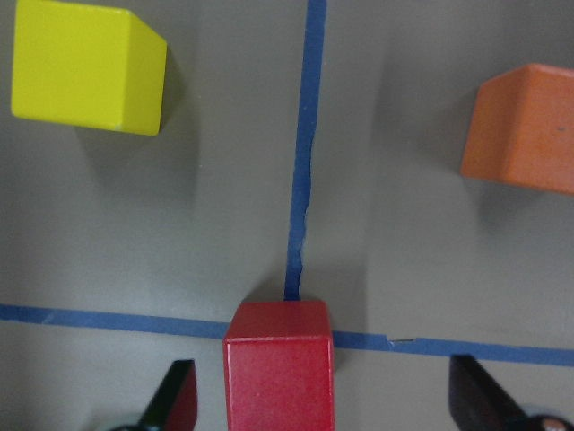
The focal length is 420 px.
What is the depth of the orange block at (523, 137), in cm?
16.4
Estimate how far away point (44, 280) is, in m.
0.233
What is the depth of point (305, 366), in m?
0.183
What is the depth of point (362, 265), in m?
0.226
